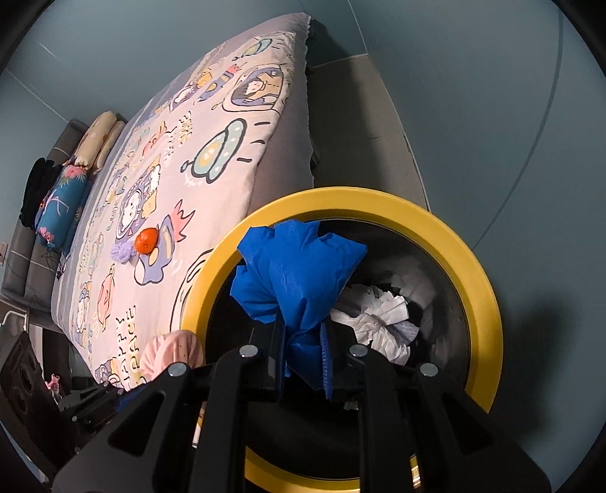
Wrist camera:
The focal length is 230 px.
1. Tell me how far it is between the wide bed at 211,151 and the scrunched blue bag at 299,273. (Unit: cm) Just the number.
42.0
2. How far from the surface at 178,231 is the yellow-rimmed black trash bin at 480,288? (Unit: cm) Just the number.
42.9
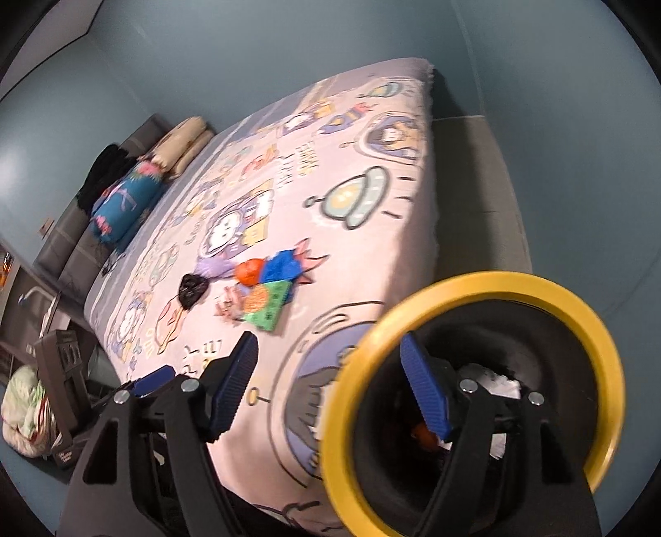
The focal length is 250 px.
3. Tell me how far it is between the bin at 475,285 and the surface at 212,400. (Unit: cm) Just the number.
21.5
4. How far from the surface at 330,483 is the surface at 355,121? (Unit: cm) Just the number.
78.2
